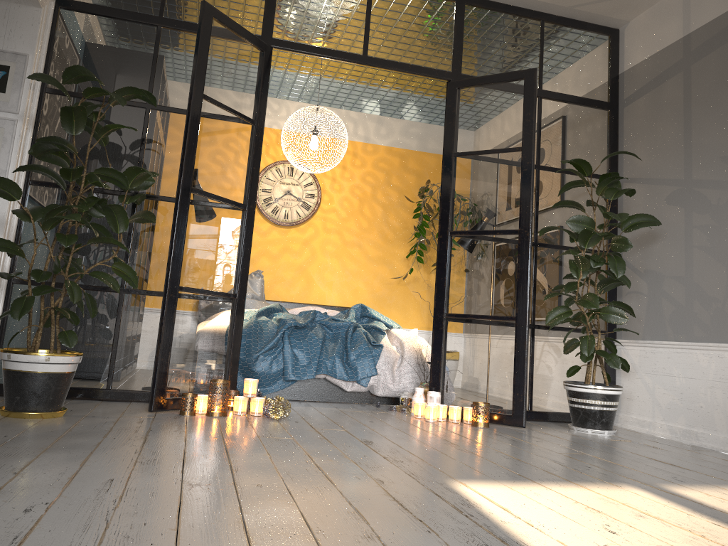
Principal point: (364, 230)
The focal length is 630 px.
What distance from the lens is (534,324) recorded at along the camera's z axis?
14.4ft

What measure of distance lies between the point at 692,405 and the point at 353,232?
3.90m

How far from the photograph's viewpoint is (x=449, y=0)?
15.0 ft

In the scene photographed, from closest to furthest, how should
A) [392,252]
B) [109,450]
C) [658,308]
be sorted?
[109,450]
[658,308]
[392,252]

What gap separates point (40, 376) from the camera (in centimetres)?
285

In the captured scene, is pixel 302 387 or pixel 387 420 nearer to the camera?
pixel 387 420

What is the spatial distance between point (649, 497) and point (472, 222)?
7.35 feet

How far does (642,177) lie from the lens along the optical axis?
446 cm

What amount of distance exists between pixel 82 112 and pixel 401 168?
4380 mm

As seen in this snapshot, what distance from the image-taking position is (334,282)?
22.2 feet

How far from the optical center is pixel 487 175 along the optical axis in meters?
4.22

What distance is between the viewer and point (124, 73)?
3.91 m

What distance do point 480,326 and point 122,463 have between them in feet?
8.19

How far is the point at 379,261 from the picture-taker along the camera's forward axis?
694 cm

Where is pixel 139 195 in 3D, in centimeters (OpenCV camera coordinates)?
(-127, -19, 356)

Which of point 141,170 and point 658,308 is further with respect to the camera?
point 658,308

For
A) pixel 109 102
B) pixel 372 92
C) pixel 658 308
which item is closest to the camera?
pixel 109 102

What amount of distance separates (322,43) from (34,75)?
6.10 ft

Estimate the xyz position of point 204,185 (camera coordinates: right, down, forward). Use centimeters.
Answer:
(-92, -26, 361)

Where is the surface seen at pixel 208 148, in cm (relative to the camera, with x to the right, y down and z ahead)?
(-90, -47, 365)

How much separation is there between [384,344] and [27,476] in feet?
9.71

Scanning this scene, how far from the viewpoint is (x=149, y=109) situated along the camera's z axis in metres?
3.91

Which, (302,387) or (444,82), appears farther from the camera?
(444,82)
